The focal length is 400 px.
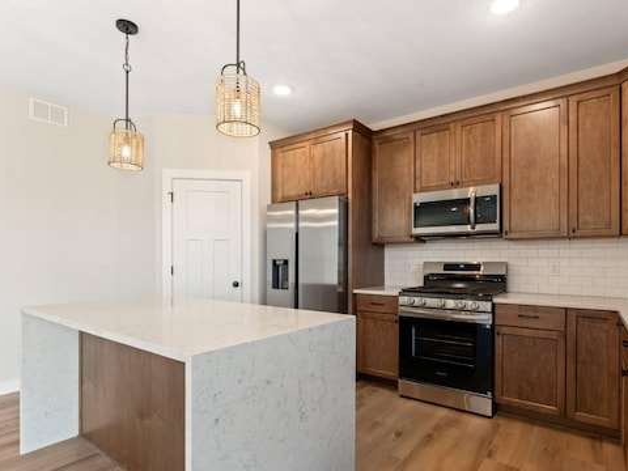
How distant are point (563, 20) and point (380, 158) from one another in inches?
73.0

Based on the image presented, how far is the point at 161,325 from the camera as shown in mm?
1769

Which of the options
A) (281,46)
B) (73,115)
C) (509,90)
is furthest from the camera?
(73,115)

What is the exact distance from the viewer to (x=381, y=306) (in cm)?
353

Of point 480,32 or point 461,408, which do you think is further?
point 461,408

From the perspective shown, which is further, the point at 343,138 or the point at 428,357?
the point at 343,138

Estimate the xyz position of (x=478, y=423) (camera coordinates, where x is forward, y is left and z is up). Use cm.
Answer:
(280, -118, -134)

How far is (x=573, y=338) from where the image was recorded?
2588 millimetres

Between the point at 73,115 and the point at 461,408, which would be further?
the point at 73,115

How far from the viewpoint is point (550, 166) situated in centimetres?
293

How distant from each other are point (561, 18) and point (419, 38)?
833 millimetres

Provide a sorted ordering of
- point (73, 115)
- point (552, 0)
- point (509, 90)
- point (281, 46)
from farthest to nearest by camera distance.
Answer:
point (73, 115), point (509, 90), point (281, 46), point (552, 0)

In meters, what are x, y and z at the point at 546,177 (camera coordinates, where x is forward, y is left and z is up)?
(2.95, -1.76, 0.44)

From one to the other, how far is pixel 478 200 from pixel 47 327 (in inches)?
125

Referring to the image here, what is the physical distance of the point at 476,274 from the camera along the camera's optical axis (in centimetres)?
346

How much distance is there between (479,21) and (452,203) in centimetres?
143

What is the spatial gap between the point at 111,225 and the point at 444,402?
364cm

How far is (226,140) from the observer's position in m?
4.18

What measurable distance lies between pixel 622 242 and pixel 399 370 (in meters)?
1.97

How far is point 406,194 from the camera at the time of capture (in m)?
3.69

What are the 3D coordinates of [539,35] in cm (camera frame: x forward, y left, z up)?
(250, -145, 128)

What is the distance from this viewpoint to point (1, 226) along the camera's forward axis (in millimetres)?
3560

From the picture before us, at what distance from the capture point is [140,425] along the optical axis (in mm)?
2126
